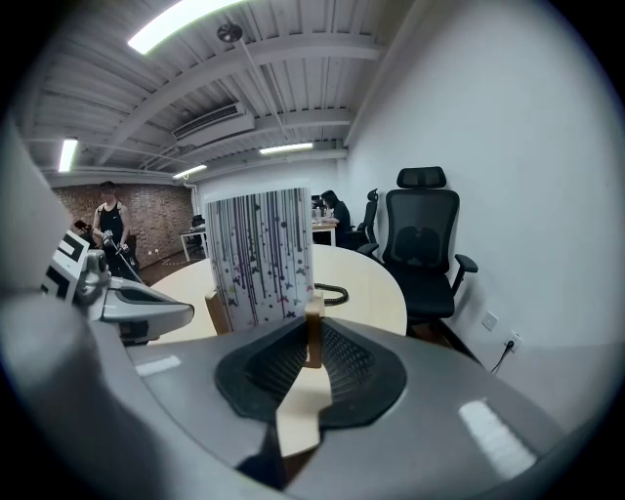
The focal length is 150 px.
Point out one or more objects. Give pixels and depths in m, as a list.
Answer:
- wooden block (312, 326): 0.102 m
- upright striped card (258, 258): 0.109 m

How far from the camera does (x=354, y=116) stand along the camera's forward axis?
212.5cm

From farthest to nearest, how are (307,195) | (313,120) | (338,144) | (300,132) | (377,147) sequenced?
(338,144) → (300,132) → (313,120) → (377,147) → (307,195)

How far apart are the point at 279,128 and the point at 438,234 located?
311.0cm

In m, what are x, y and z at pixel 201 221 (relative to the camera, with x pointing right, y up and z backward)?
(-3.132, 0.648, -3.437)

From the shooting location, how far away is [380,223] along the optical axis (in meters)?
2.04

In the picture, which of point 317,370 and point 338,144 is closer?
point 317,370

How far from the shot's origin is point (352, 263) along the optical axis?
1.904 feet

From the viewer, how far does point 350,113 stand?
7.353 ft

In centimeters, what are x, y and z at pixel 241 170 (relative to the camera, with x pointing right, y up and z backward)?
(-228.0, 230.3, -399.4)

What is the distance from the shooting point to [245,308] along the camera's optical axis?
11.5 cm

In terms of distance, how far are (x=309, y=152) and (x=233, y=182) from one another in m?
2.52

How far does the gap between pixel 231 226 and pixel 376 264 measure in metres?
0.55

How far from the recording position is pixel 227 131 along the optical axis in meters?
2.09

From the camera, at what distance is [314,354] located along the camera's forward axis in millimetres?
107

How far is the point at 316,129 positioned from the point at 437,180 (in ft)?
11.01

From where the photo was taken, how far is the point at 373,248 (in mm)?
871

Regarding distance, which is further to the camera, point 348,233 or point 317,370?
point 348,233
